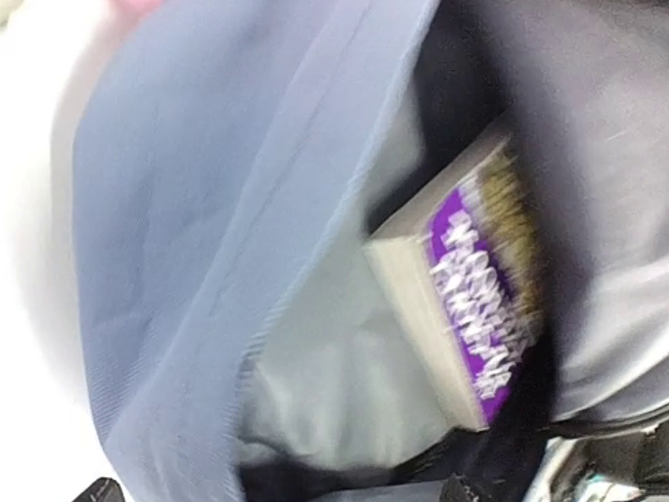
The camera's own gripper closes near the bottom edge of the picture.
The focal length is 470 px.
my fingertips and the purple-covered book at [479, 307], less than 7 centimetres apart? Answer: No
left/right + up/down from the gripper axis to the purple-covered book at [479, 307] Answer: Right: 9.7 centimetres and down: 3.0 centimetres
